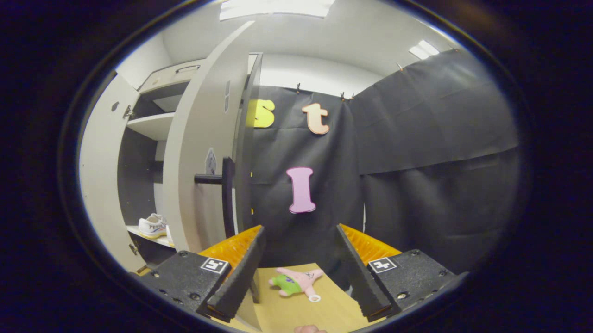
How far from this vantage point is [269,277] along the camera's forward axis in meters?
0.549

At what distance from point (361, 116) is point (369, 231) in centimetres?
99.6

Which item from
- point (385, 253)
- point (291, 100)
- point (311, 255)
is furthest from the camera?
point (291, 100)

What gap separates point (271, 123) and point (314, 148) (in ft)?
1.136

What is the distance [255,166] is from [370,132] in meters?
0.812

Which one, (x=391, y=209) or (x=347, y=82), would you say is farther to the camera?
(x=347, y=82)

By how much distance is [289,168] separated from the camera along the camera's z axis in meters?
0.913

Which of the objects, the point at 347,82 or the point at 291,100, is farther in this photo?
the point at 347,82

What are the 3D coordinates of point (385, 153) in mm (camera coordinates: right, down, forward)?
(548, -119, 808)

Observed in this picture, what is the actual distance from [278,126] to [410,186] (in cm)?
91.6

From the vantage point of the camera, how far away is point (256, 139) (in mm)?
890

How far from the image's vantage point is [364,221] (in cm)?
97.8

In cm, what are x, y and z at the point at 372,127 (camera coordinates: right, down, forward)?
(51.9, -33.3, 90.0)

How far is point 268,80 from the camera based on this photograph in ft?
3.351

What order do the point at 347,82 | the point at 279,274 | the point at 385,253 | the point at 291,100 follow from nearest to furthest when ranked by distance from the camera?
the point at 385,253, the point at 279,274, the point at 291,100, the point at 347,82

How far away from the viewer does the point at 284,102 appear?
0.999 metres

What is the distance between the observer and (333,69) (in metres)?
1.203

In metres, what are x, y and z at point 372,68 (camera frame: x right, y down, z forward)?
(0.966, -1.497, 1.285)

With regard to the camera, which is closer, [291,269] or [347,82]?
[291,269]

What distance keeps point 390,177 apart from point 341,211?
42.1cm

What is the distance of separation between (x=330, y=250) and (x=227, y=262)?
3.497 feet

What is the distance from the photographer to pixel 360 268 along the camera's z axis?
6.7 cm

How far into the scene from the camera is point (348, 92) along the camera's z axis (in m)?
1.160
